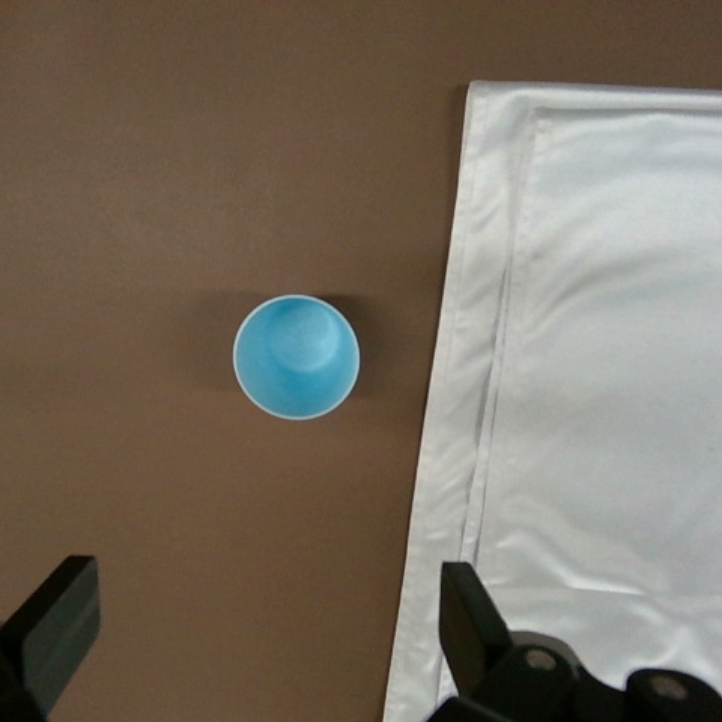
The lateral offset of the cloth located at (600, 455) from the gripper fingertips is twenty-three centimetres right.
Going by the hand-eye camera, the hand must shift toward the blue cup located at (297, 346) up.
